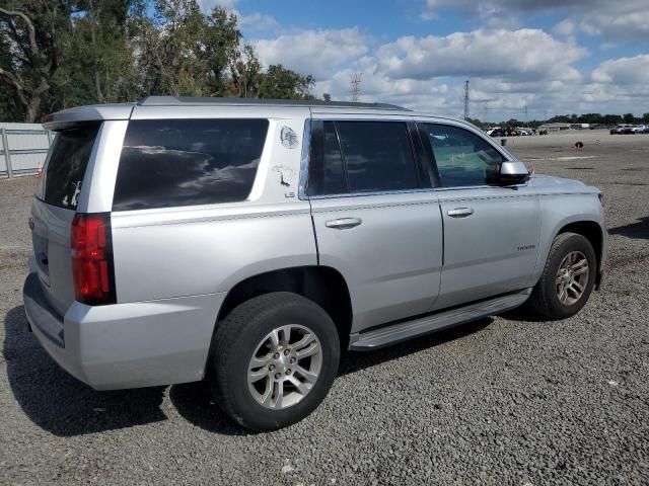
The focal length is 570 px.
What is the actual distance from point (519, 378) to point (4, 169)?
21.4 m

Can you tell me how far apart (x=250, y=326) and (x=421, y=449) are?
1181 millimetres

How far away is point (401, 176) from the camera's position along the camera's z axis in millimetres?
4012

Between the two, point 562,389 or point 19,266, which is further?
point 19,266

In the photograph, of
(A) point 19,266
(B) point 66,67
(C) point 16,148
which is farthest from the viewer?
(B) point 66,67

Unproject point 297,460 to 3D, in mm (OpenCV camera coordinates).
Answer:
(-148, 1199, 3150)

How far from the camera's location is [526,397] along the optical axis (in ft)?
12.4

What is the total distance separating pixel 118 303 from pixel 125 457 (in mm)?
963

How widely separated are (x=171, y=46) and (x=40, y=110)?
1904 centimetres

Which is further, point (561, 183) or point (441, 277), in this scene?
point (561, 183)

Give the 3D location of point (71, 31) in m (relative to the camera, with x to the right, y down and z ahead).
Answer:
(-15.90, -13.29, 35.94)

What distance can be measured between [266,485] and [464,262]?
7.00 ft

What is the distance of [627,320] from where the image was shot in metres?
5.15

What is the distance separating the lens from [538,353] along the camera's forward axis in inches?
177

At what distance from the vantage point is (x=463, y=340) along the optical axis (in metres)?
4.82

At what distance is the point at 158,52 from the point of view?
94.3 ft

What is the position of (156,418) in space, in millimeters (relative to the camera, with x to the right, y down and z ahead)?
(-1073, 1125, 3654)

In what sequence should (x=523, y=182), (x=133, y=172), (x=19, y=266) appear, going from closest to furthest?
1. (x=133, y=172)
2. (x=523, y=182)
3. (x=19, y=266)

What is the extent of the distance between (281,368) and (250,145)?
1.33 m

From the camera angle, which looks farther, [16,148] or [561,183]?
[16,148]

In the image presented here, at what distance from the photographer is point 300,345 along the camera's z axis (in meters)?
3.42

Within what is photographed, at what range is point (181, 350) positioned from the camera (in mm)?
3062

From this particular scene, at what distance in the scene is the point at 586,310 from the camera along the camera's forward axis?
216 inches
